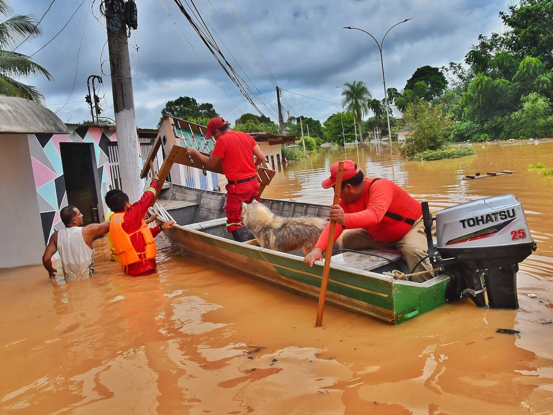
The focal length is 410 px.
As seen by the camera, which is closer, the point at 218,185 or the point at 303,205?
the point at 303,205

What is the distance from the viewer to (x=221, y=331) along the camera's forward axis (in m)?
4.29

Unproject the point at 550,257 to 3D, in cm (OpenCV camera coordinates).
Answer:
(380, 69, 562)

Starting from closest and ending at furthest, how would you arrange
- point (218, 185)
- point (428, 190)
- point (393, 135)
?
point (428, 190), point (218, 185), point (393, 135)

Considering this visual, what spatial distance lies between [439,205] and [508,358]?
768 cm

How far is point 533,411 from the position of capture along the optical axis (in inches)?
94.9

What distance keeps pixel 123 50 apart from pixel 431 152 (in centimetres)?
2129

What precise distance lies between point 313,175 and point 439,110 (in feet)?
36.0

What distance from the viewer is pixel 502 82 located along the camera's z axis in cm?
3606

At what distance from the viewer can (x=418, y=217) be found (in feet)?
15.0

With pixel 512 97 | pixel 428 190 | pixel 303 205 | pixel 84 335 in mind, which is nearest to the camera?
pixel 84 335

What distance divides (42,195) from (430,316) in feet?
24.1

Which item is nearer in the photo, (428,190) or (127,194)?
(127,194)

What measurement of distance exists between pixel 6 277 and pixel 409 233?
22.5 feet

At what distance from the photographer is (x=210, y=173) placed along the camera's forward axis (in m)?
17.8

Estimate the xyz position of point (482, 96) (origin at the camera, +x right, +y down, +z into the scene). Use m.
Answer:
(18.87, -10.14, 37.32)

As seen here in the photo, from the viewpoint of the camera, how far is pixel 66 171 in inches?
428

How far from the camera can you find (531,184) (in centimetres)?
1173

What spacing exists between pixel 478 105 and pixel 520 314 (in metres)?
39.6

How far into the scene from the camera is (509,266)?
3451mm

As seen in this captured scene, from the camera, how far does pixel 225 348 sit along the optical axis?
3.86 metres

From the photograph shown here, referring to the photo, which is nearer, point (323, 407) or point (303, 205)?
point (323, 407)

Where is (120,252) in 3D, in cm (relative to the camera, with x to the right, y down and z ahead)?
(-231, 66, 623)
